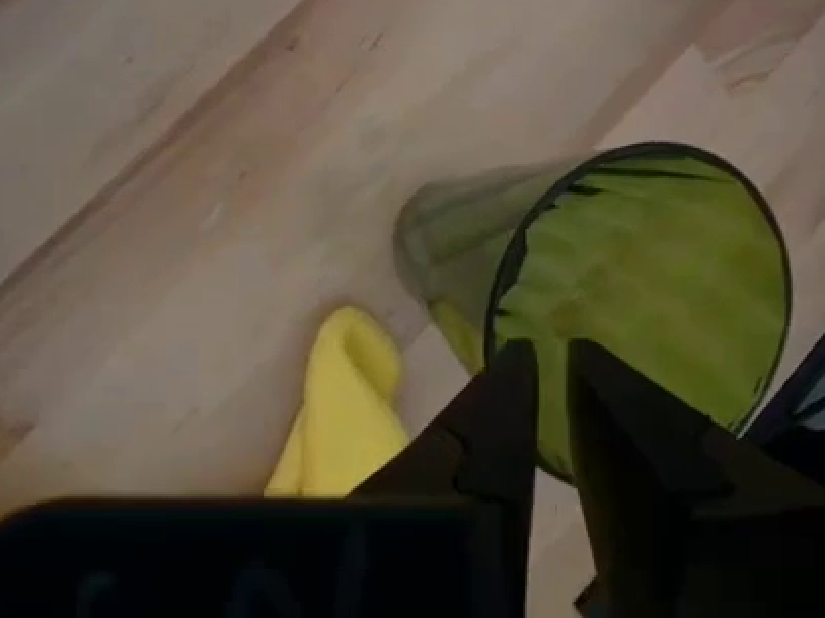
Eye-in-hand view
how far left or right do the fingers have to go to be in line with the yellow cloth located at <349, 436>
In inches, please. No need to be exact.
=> left by 3 inches
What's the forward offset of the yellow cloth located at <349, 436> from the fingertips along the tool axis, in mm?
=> 138 millimetres
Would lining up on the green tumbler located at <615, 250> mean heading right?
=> yes
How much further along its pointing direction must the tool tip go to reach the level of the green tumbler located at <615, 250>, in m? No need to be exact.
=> 0.11 metres
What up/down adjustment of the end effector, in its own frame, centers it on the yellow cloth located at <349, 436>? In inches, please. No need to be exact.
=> down by 4 inches
